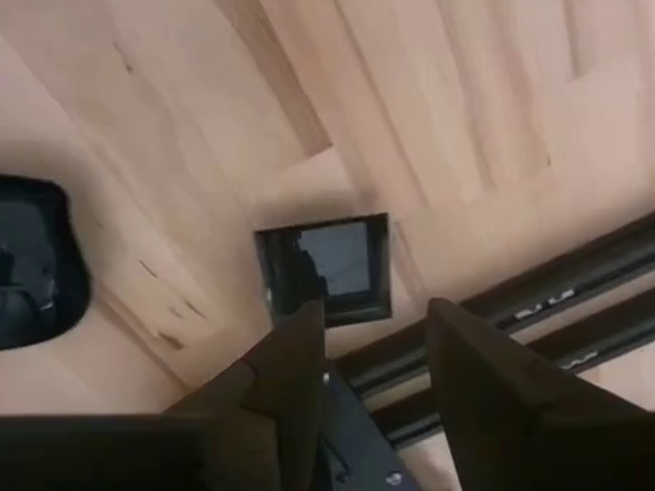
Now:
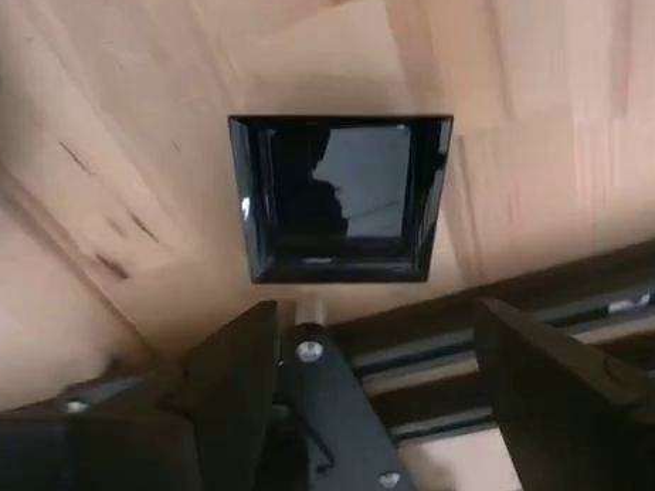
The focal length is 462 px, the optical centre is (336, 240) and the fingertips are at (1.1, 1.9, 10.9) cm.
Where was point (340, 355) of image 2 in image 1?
[343, 380]
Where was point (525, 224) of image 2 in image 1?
[453, 267]
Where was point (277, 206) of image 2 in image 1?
[286, 283]
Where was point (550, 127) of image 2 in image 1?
[450, 208]
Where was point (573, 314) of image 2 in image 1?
[495, 323]
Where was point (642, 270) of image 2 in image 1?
[533, 287]
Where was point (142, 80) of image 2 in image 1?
[194, 216]
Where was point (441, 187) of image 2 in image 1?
[390, 255]
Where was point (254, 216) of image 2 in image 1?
[273, 290]
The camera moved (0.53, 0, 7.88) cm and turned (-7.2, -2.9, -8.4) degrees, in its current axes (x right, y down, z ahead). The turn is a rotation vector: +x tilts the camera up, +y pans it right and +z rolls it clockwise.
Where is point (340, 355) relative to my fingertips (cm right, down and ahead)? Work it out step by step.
Match in image 1: (343, 380)
Lens distortion: small
Without the rotation = (343, 380) rotated by (7.2, 2.9, 8.4) degrees = (350, 320)
Parallax in y = 320 - 355 = -35 px
Pixels from centre = 320 - 240 = 80 px
Depth = (focal length × move down - pixels from centre × move ahead) / parallax = (462 × 0 - 80 × 7.88) / (-35) = (0 - 630.4) / (-35) = -630.4 / (-35) = 18.0 cm
Right of the camera = (x - centre x) × depth / focal length = (340 - 336) × 18.0 / 462 = 0.2 cm
Down from the camera = (y - centre y) × depth / focal length = (355 - 240) × 18.0 / 462 = 4.5 cm
Offset = (right, down, depth) - fingertips = (0.2, 4.5, 18.0) - (1.1, 1.9, 10.9) = (-0.9, 2.6, 7.1) cm
Between the fingers? no
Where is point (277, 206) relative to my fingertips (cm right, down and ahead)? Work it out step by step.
Match in image 1: (286, 283)
Lens distortion: small
Without the rotation = (286, 283) rotated by (7.2, 2.9, 8.4) degrees = (308, 219)
Parallax in x = 308 - 277 = 31 px
Pixels from centre = 308 - 336 = -28 px
Depth = (focal length × move right - pixels from centre × move ahead) / parallax = (462 × 0.53 - (-28) × 7.88) / 31 = (244.86 - (-220.64)) / 31 = 465.5 / 31 = 15.0 cm
Right of the camera = (x - centre x) × depth / focal length = (277 - 336) × 15.0 / 462 = -1.9 cm
Down from the camera = (y - centre y) × depth / focal length = (206 - 240) × 15.0 / 462 = -1.1 cm
Offset = (right, down, depth) - fingertips = (-1.9, -1.1, 15.0) - (1.1, 1.9, 10.9) = (-3.0, -3.0, 4.1) cm
Between the fingers? no
